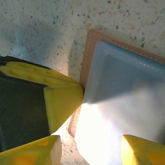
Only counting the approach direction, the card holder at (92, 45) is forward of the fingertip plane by 0.052 metres.
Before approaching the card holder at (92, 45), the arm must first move 0.001 metres right and 0.045 metres up.
